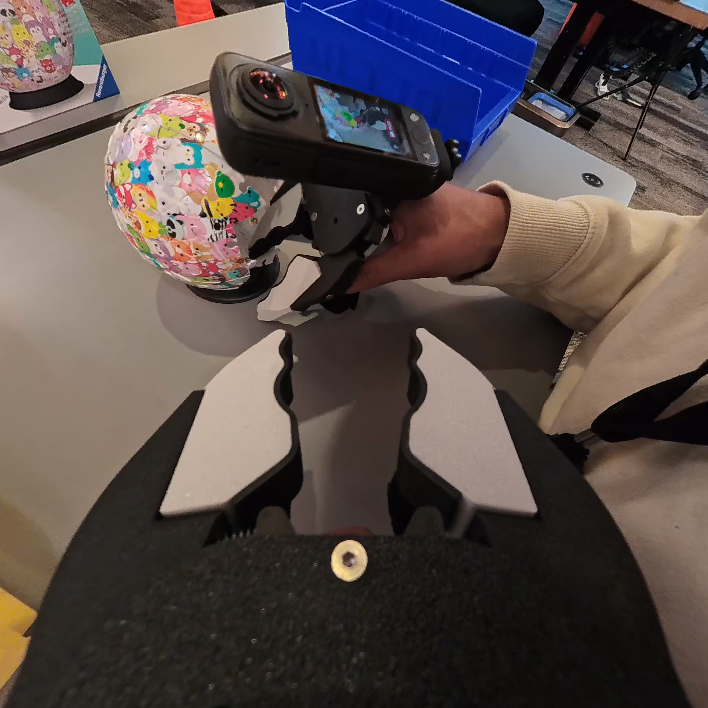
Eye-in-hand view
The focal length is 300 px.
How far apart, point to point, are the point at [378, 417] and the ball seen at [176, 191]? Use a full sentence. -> Measured in 3D, the distance from the point at [378, 417] to the ball seen at [176, 191] is 21 cm.
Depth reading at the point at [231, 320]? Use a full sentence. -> The picture puts the point at [231, 320] at a depth of 27 cm.
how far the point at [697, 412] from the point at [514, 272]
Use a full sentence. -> The distance of the point at [697, 412] from the point at [514, 272] is about 13 cm.
